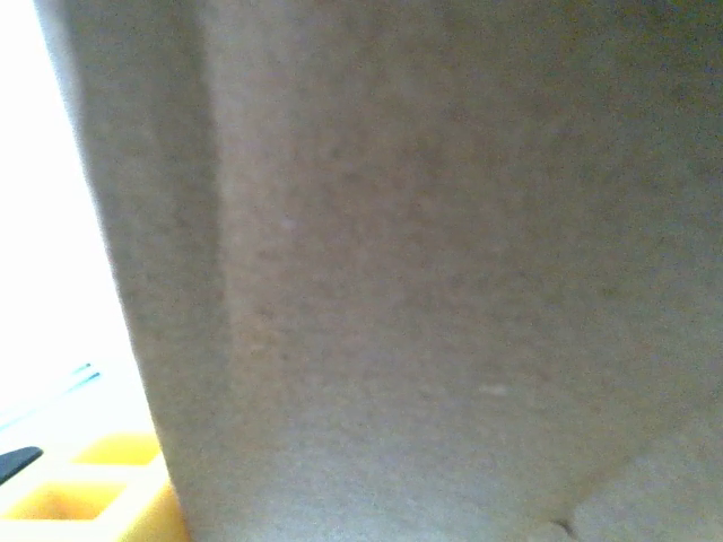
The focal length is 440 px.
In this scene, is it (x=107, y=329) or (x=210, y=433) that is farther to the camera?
(x=107, y=329)

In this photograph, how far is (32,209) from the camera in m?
0.533

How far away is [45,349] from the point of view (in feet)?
2.106

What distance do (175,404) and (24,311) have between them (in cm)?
68.7

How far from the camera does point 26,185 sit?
51.6cm

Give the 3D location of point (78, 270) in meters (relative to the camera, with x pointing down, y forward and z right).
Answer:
(0.002, 0.539, -0.346)

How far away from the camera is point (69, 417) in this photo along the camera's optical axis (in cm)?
65.0

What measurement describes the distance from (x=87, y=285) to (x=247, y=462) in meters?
0.584

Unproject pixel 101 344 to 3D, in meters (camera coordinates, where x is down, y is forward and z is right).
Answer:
(0.104, 0.602, -0.355)

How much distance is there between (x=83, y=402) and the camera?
673 mm

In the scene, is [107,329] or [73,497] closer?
[73,497]

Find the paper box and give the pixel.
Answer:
(429, 271)

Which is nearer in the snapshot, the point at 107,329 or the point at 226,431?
the point at 226,431

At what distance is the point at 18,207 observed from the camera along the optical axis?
521mm

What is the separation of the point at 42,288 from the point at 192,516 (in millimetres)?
672

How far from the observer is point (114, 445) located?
0.068 meters

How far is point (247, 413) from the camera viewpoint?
50 millimetres
